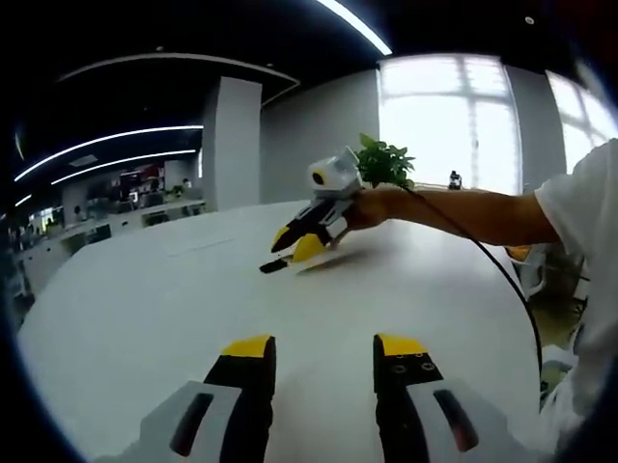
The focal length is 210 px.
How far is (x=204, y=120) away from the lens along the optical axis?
2.126 m

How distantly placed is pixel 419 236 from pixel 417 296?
0.301 metres

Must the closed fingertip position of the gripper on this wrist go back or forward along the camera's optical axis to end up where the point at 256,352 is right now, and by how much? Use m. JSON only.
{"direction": "back", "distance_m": 0.038}

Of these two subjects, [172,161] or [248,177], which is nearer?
[248,177]

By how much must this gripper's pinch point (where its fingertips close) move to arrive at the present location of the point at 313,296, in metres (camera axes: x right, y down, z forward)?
(-0.003, 0.014, 0.112)

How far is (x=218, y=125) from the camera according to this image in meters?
1.960

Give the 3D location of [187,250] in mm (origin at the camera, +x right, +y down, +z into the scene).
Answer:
(-295, 18, 397)

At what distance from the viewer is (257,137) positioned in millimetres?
2343

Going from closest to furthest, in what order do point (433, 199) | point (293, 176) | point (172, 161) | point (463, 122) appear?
point (433, 199) < point (463, 122) < point (293, 176) < point (172, 161)

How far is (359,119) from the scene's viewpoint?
7.233 feet

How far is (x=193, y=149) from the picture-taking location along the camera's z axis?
4.287 metres

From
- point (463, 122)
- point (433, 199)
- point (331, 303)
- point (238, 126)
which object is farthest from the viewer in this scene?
point (238, 126)

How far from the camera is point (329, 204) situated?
35.0cm

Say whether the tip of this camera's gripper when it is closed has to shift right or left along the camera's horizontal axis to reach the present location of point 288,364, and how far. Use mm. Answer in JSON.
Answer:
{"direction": "left", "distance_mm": 21}

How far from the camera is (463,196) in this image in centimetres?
25.2

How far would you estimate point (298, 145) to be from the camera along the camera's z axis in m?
2.874

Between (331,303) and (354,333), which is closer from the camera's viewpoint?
(354,333)

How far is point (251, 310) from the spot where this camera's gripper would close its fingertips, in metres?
0.112

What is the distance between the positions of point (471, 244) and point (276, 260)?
0.469 m

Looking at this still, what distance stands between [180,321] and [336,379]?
171 millimetres

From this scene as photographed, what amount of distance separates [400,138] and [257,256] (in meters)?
2.383

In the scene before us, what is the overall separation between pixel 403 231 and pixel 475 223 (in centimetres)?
29.9

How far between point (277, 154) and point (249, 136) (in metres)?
0.950

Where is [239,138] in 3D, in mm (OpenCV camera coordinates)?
(-975, -1300, 2194)

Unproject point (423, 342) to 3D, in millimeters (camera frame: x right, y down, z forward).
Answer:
(95, 91, 151)

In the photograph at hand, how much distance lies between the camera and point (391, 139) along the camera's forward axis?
2143mm

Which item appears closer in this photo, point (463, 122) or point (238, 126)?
point (463, 122)
